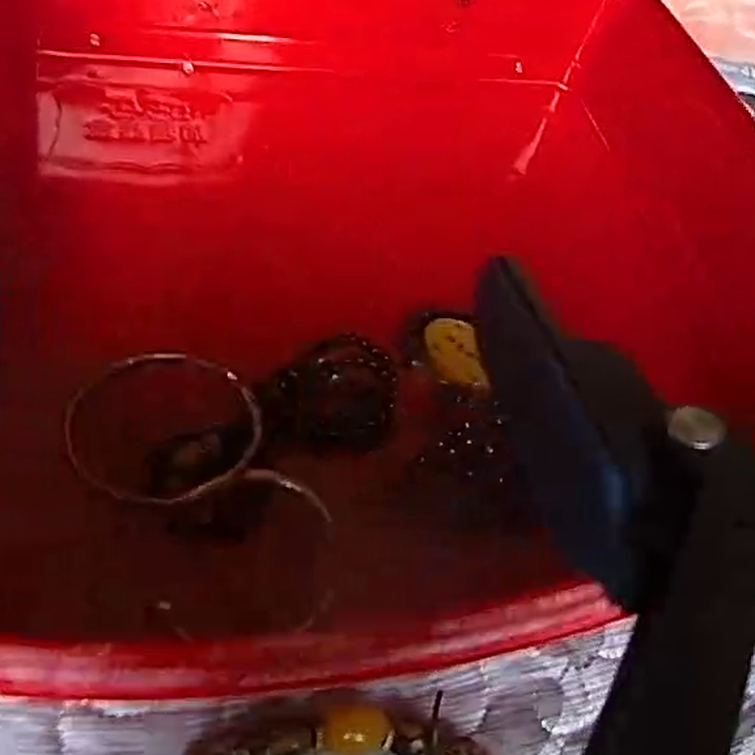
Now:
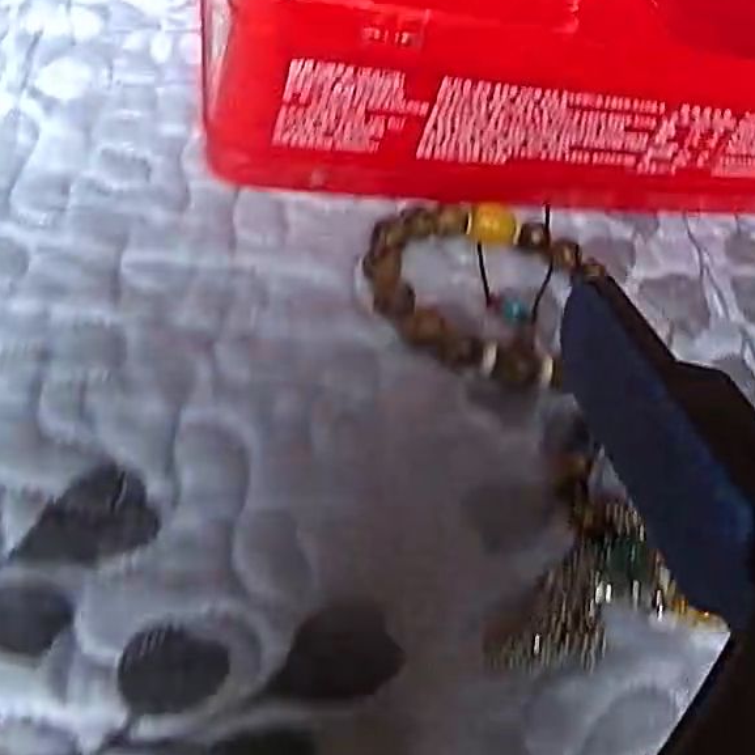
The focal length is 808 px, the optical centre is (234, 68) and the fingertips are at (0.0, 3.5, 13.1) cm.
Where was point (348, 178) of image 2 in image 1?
[151, 675]
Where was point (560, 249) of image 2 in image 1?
[449, 751]
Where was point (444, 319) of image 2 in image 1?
out of view
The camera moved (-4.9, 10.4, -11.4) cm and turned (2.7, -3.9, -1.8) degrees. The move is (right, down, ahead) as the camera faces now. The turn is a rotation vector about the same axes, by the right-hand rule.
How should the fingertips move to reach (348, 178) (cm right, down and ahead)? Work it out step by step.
Same point in image 1: (151, 675)
Lens distortion: too large to triangulate
Depth by eye ≈ 24.0 cm
Right of the camera = (x - centre x) × depth / focal length = (348 - 234) × 24.0 / 808 = 3.4 cm
Down from the camera = (y - centre y) × depth / focal length = (178 - 68) × 24.0 / 808 = 3.3 cm
From the fingertips = (right, down, depth) - fingertips = (3.4, 3.3, 24.0) - (0.0, 3.5, 13.1) = (3.4, -0.2, 10.9) cm
Between the fingers? no
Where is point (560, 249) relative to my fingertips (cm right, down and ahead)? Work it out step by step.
Same point in image 1: (449, 751)
Lens distortion: too large to triangulate
Depth by eye ≈ 22.8 cm
Right of the camera ≈ 10.0 cm
Down from the camera ≈ 5.5 cm
From the fingertips = (right, down, depth) - fingertips = (10.0, 5.5, 22.8) - (0.0, 3.5, 13.1) = (10.0, 2.0, 9.7) cm
Between the fingers? no
